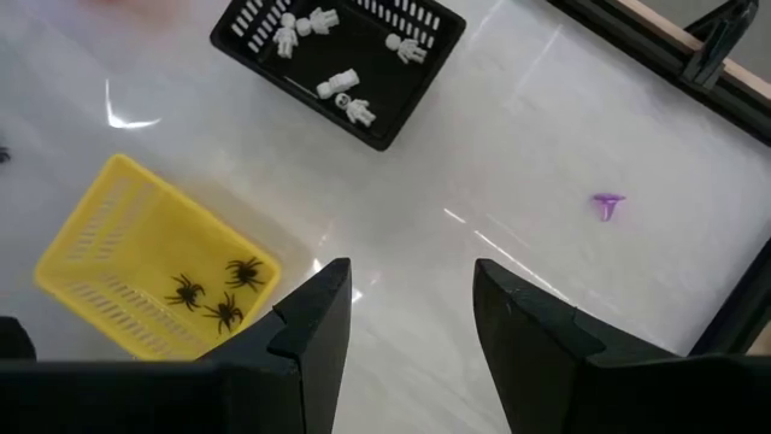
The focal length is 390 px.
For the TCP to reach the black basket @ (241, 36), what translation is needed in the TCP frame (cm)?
12.1 cm to the left / 8.0 cm up / 23.8 cm forward.
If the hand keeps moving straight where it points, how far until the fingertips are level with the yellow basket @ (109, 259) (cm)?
~19.9 cm.
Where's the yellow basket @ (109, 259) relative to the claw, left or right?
Left.
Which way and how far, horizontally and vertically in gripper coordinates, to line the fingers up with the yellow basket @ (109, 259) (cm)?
24.3 cm to the left / 9.5 cm down.
